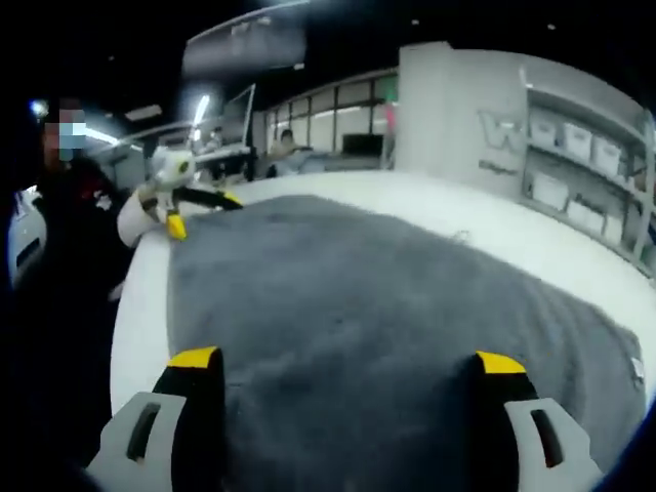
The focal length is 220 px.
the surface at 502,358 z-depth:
8 cm
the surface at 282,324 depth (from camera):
12 cm
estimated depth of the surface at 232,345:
10 cm
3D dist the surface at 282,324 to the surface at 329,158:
255 cm
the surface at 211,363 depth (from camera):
8 cm
